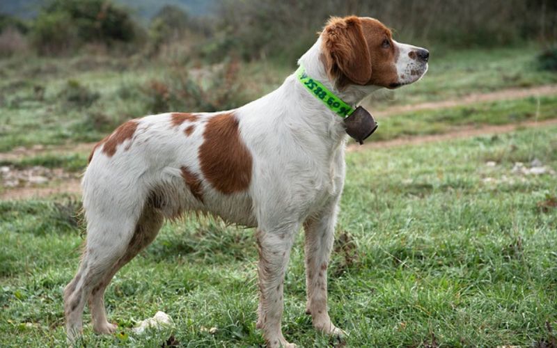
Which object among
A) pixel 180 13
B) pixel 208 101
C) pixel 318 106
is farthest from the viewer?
pixel 180 13

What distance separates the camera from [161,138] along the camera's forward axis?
3.62m

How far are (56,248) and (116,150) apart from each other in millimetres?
1878

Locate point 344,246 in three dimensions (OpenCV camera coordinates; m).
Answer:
(0.47, 0.52, 4.52)

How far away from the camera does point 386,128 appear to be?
9.88 meters

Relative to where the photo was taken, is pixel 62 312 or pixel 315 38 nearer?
pixel 62 312

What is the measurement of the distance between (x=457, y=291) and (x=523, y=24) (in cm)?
1837

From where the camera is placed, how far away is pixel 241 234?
509 centimetres

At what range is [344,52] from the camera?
339 cm

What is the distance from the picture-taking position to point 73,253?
5.05 meters

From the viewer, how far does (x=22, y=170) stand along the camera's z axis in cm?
820

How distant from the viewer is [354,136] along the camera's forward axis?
3.50 m

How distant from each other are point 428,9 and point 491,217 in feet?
49.0

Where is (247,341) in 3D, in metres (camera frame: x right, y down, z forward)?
(-0.18, 0.95, 3.59)

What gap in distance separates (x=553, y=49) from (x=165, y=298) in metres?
13.3

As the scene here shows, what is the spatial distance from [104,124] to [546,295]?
8.29 meters

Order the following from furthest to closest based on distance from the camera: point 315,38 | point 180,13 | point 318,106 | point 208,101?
1. point 180,13
2. point 315,38
3. point 208,101
4. point 318,106

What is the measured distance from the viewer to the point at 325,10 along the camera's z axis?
17891 millimetres

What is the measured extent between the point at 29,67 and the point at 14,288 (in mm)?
16080

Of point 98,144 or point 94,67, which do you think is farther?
point 94,67

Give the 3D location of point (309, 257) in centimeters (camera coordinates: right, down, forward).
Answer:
(19, 50, 381)

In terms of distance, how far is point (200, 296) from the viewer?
13.5 ft

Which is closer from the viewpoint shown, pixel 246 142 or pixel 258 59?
pixel 246 142
